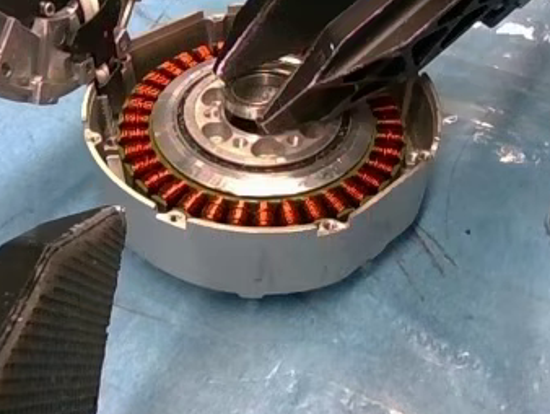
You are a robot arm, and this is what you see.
farther from viewpoint the spot at (197,18) vs the spot at (262,142):
The spot at (197,18)
3D dist the spot at (231,157) to the spot at (197,18):
2.4 inches
the spot at (231,157) depth from viewpoint:
6.4 inches
